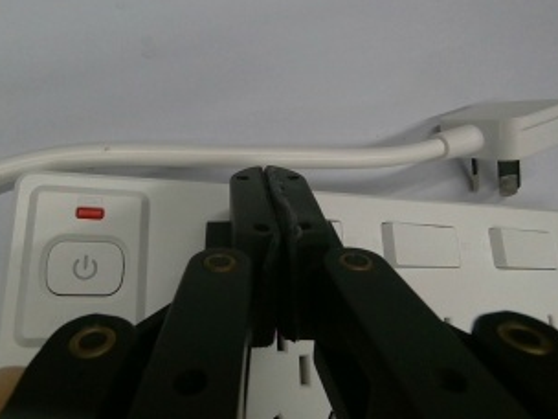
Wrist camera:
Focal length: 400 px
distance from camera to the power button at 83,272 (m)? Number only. 0.097
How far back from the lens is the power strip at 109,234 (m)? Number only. 0.101
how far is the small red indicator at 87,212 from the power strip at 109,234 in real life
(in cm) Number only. 0.8
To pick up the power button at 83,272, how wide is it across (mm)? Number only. 18
